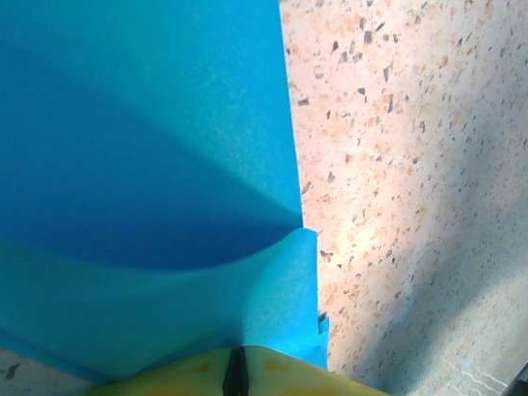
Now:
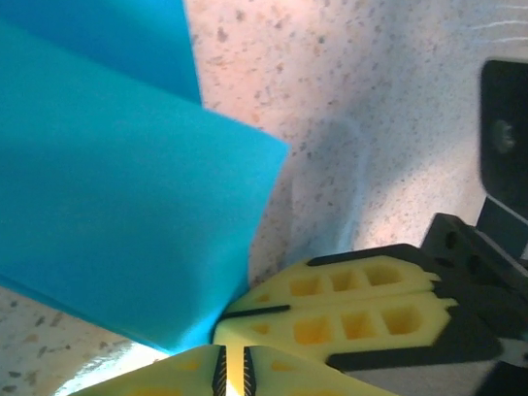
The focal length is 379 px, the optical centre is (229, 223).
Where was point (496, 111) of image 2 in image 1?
out of view
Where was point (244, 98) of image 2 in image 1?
[342, 223]
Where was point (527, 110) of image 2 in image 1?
out of view
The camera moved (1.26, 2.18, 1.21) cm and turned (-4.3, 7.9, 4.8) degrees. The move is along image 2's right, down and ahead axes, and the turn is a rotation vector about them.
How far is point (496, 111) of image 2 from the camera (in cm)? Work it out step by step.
In image 1: out of view, so can't triangulate
Depth by eye ≈ 10.3 cm
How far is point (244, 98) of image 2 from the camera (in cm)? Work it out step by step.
In image 1: (342, 223)
Lens distortion: small
With the camera's turn undone = (342, 223) rotated by (4.3, -7.9, -4.8) degrees = (286, 188)
Parallax in y = 188 − 98 = 90 px
Pixels from centre = 188 − 223 = -35 px
Depth = (focal length × move down − pixels from centre × move ahead) / parallax = (379 × 2.18 − (-35) × 1.21) / 90 = (826.22 − (-42.35)) / 90 = 868.57 / 90 = 9.7 cm
